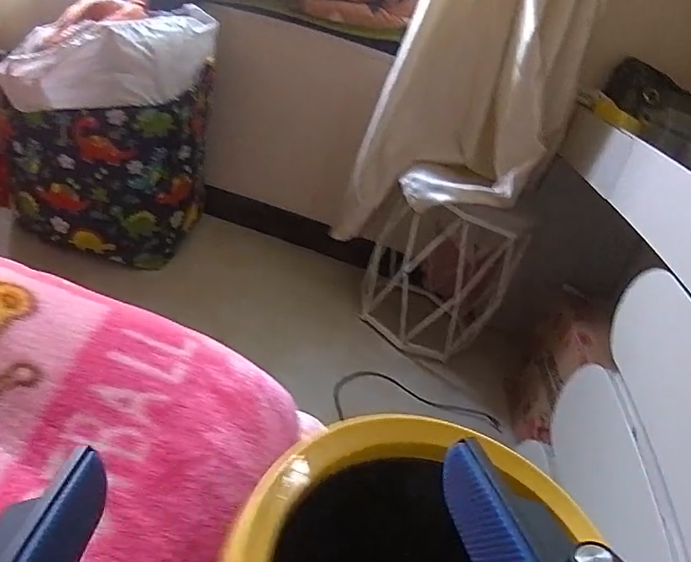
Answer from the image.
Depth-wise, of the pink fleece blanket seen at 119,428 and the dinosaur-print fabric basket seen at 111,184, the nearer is the pink fleece blanket.
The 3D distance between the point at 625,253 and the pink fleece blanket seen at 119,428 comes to 1.491 m.
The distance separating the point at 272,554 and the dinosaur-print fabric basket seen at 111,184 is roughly 1.021 m.
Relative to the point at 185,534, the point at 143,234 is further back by 0.922 m.
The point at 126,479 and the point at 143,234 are 1.006 m apart.
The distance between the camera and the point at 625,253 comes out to 1.387 m.
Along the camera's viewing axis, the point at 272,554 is 0.213 m out.
